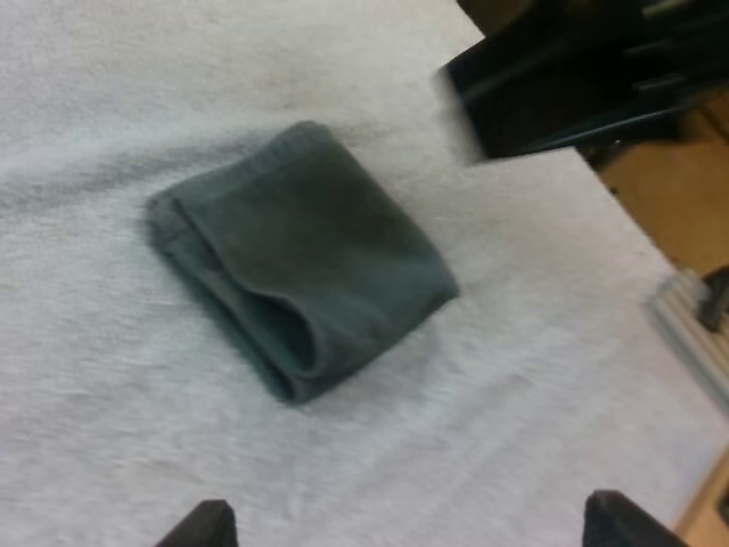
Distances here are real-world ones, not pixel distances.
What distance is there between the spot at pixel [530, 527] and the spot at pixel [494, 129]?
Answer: It's about 25 cm.
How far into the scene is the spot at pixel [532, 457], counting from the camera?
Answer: It's 43 cm away.
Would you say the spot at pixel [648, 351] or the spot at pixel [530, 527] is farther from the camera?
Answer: The spot at pixel [648, 351].
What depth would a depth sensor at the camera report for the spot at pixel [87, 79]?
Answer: About 40 cm from the camera.
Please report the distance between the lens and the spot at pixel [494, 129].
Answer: 28 cm from the camera.
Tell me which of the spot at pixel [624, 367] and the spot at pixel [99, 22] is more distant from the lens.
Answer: I think the spot at pixel [624, 367].
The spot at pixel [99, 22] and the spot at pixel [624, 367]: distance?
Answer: The distance is about 43 cm.
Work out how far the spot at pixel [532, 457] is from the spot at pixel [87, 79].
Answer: About 35 cm, straight-line.
